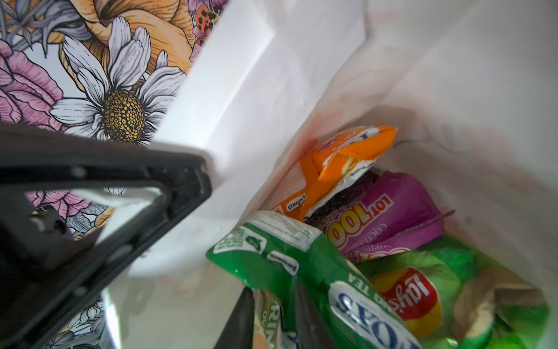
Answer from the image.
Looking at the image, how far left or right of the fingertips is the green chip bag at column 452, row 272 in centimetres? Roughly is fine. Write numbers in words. right fourteen centimetres
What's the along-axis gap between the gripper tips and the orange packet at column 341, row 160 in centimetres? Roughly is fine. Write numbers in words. six centimetres
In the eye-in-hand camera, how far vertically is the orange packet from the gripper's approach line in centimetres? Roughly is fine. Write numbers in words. up four centimetres
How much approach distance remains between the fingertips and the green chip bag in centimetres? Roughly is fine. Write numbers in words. four centimetres
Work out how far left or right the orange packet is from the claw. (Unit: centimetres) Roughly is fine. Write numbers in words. right five centimetres
